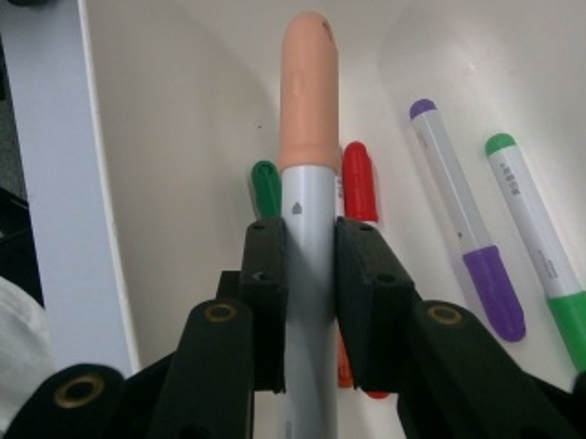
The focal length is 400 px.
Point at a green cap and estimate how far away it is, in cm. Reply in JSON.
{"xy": [266, 189], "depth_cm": 22.5}
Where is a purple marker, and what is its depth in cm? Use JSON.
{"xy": [469, 240], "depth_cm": 20.1}
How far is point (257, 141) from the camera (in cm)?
24.4
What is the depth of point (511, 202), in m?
0.208
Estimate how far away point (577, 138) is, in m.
0.192
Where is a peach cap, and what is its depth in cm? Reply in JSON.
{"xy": [312, 94], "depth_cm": 9.8}
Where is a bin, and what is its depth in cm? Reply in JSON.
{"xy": [184, 110], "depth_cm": 17.0}
